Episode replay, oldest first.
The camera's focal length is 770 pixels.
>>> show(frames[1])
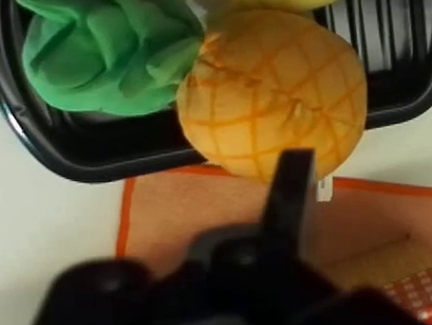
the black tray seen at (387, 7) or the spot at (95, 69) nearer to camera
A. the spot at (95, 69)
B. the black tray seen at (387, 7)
A
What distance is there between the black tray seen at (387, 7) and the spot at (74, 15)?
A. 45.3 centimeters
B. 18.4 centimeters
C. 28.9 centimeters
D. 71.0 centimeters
B
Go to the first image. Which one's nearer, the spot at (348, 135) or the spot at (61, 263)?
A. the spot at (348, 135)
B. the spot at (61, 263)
A
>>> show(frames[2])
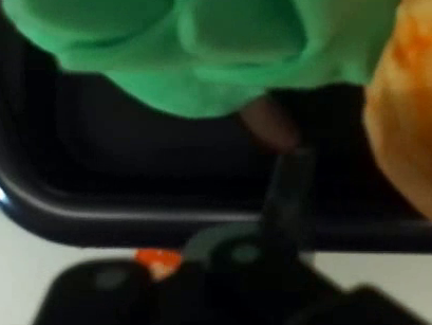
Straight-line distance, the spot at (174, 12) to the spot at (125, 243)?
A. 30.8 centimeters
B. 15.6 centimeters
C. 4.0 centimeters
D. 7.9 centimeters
D
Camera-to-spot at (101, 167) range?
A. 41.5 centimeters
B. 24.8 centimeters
B
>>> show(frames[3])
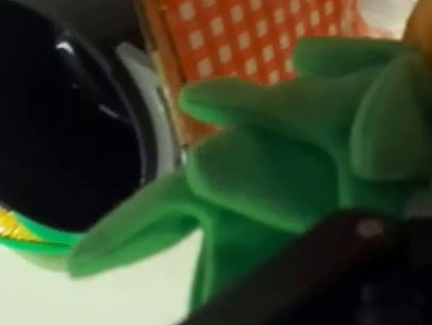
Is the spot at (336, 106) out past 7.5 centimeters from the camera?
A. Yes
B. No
A
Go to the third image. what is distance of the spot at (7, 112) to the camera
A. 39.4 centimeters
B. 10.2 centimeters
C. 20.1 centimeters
A
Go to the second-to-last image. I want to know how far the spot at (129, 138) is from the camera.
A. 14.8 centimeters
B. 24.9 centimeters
B
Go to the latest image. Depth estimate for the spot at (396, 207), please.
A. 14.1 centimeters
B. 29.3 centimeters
A
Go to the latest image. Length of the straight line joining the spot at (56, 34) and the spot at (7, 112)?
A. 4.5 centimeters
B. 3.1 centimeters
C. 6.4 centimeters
A
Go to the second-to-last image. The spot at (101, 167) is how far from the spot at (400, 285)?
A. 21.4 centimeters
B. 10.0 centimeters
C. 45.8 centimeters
B
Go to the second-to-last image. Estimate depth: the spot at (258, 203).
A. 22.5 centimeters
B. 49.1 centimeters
A
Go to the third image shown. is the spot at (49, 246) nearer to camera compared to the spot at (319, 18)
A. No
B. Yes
A
